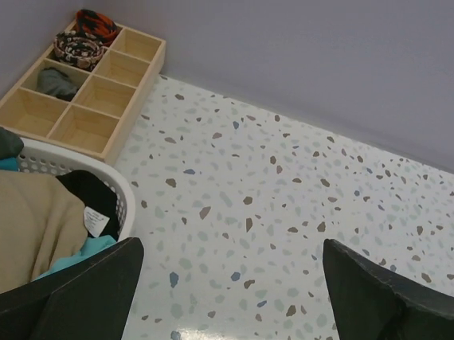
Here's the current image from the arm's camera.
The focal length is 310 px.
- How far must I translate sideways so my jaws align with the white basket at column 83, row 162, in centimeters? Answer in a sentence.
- Seen from the wrist camera, the white basket at column 83, row 162 is offset from the fingertips by 19.4 centimeters to the left.
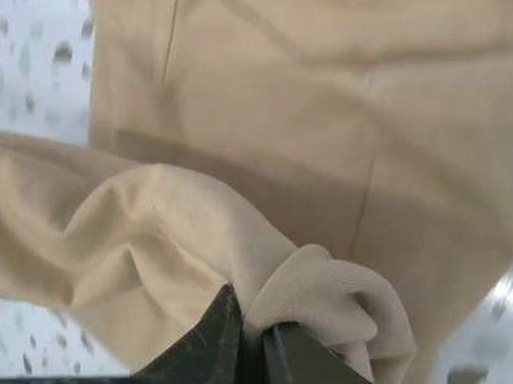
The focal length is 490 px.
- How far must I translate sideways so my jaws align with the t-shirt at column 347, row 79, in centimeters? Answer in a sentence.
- Seen from the wrist camera, the t-shirt at column 347, row 79 is offset from the fingertips by 4.1 centimeters to the right.
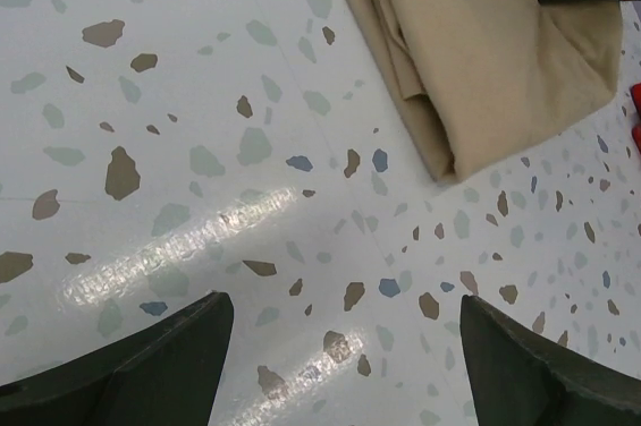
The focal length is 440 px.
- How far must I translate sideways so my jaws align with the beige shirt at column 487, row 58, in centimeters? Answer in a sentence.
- Seen from the wrist camera, the beige shirt at column 487, row 58 is offset from the fingertips by 9.9 centimeters to the right.
